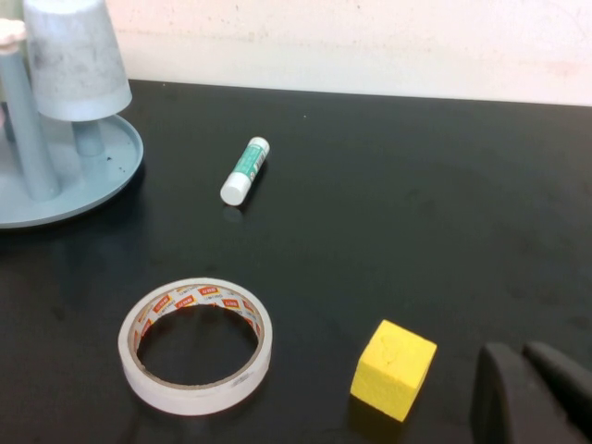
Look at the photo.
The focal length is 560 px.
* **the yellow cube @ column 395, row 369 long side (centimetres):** 5.0
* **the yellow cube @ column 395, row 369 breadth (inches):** 1.4
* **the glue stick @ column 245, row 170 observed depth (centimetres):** 47.9
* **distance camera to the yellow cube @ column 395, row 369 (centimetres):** 31.3
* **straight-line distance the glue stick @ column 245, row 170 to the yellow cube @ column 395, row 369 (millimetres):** 231
